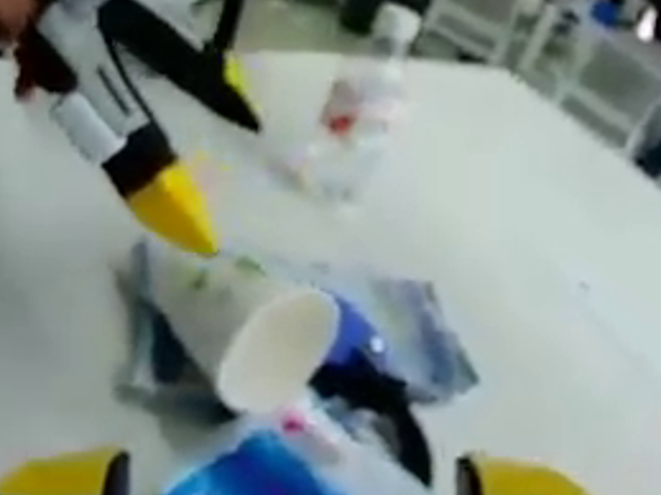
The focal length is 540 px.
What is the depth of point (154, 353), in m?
0.282
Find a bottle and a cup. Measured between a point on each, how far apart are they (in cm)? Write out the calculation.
Bottle: at (363, 110), depth ~ 42.1 cm
Cup: at (253, 327), depth ~ 24.3 cm
Gap across the image ~ 15.6 cm
Depth gap = 42.1 - 24.3 = 17.8 cm
Straight-line distance = sqrt(gap across the image**2 + depth gap**2) = sqrt(15.6**2 + 17.8**2) = 23.7 cm
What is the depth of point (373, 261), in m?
0.432
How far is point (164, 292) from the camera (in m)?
0.285
